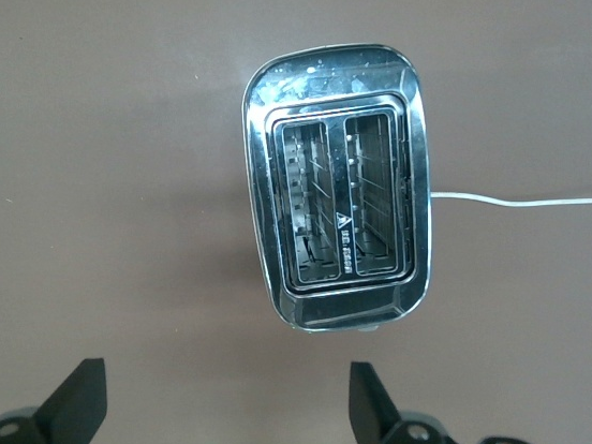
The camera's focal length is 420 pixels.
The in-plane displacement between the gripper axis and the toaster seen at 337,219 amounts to 0.081 metres to the right and 0.037 metres up.
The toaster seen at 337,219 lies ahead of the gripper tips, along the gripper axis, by 0.203 metres.
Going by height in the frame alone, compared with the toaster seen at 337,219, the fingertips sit lower.
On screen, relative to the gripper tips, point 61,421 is lower.
